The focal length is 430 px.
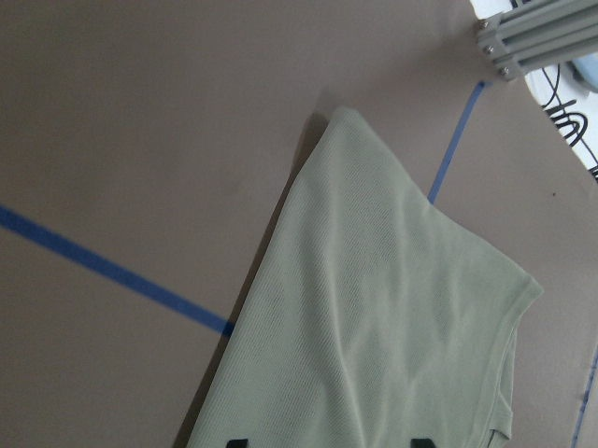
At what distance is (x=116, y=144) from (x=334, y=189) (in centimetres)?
16.3

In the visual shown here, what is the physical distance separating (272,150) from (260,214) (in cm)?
4.7

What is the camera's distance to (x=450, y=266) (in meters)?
0.422

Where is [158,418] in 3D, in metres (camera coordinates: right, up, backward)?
(-0.086, -0.118, -0.266)

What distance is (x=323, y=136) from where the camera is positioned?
13.39 inches

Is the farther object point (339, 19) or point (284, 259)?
point (339, 19)

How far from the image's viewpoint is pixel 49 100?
23.8 cm

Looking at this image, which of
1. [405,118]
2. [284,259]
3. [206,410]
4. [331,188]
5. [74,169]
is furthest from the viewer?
[405,118]

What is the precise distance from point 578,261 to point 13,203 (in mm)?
621

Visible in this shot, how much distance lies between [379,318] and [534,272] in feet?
0.826

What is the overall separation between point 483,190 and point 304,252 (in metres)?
0.235

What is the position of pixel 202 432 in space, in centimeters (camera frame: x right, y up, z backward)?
(-6.3, -13.3, -28.1)

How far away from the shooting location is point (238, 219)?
299mm

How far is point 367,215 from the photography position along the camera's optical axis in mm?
363

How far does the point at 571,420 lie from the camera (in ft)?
1.815

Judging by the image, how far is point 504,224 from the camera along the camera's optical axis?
1.553 ft

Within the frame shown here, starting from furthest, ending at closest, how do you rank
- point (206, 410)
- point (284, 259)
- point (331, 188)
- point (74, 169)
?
point (331, 188), point (284, 259), point (206, 410), point (74, 169)

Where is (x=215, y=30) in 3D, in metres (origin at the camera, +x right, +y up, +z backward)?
(-0.057, 0.133, -0.293)

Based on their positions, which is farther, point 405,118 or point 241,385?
point 405,118

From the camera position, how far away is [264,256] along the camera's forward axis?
30.9 cm

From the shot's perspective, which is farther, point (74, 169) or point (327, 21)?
point (327, 21)

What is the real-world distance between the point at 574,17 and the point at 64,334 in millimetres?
471

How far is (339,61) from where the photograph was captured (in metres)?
0.351
